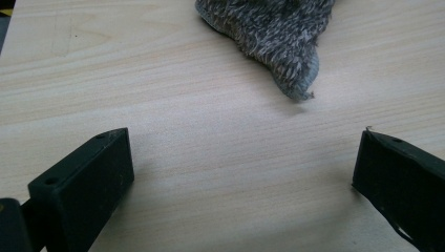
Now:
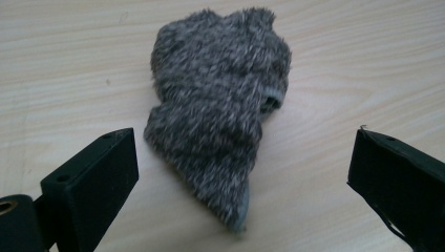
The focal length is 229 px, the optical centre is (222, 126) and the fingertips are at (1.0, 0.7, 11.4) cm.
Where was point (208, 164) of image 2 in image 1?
[271, 21]
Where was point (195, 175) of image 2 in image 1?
[257, 31]
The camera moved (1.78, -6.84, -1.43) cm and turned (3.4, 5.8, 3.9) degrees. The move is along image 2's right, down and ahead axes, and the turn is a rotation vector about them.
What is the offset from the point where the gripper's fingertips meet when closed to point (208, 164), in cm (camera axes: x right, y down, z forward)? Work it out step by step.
In image 1: (271, 21)
Lens distortion: small
Without the rotation = (271, 21) rotated by (-3.4, -5.8, -3.9) degrees = (240, 36)
Parallax in y = 36 - 164 = -128 px
Pixels from centre = 36 - 126 = -90 px
Depth = (focal length × move down - pixels from centre × move ahead) / parallax = (229 × (-6.84) - (-90) × (-1.43)) / (-128) = (-1566.36 - 128.7) / (-128) = -1695.06 / (-128) = 13.2 cm
Right of the camera = (x - centre x) × depth / focal length = (208 - 222) × 13.2 / 229 = -0.8 cm
Down from the camera = (y - centre y) × depth / focal length = (164 - 126) × 13.2 / 229 = 2.2 cm
From the fingertips = (right, down, depth) - fingertips = (-0.8, 2.2, 13.2) - (1.0, 0.7, 11.4) = (-1.8, 1.5, 1.8) cm
Is that point where the fingertips would close? no
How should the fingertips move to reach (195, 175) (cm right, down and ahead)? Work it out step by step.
In image 1: (257, 31)
Lens distortion: small
Without the rotation = (257, 31) rotated by (-3.4, -5.8, -3.9) degrees = (227, 46)
Parallax in y = 46 - 175 = -129 px
Pixels from centre = 46 - 126 = -80 px
Depth = (focal length × move down - pixels from centre × move ahead) / parallax = (229 × (-6.84) - (-80) × (-1.43)) / (-129) = (-1566.36 - 114.4) / (-129) = -1680.76 / (-129) = 13.0 cm
Right of the camera = (x - centre x) × depth / focal length = (195 - 222) × 13.0 / 229 = -1.5 cm
Down from the camera = (y - centre y) × depth / focal length = (175 - 126) × 13.0 / 229 = 2.8 cm
From the fingertips = (right, down, depth) - fingertips = (-1.5, 2.8, 13.0) - (1.0, 0.7, 11.4) = (-2.5, 2.1, 1.6) cm
Is that point where the fingertips would close? no
